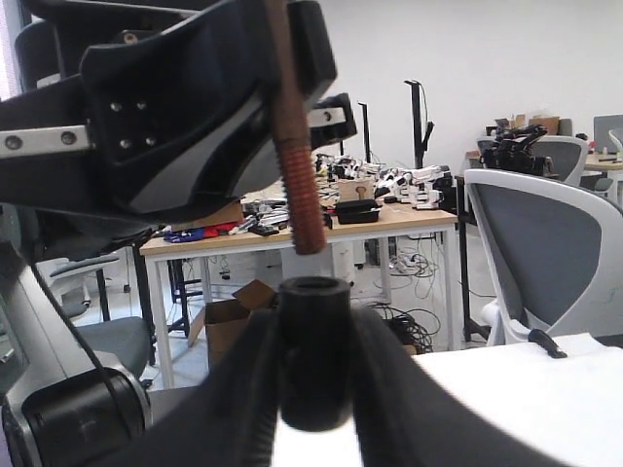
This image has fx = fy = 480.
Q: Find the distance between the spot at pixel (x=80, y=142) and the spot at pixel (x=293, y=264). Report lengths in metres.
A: ~3.025m.
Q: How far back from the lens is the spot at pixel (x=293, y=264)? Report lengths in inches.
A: ~124.0in.
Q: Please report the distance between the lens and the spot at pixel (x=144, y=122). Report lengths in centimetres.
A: ~14.8cm.
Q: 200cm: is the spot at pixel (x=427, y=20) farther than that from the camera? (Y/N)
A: Y.
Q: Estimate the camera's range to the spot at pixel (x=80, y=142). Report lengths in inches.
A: ~5.9in.
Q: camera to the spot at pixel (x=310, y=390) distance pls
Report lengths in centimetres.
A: ~10.8cm.
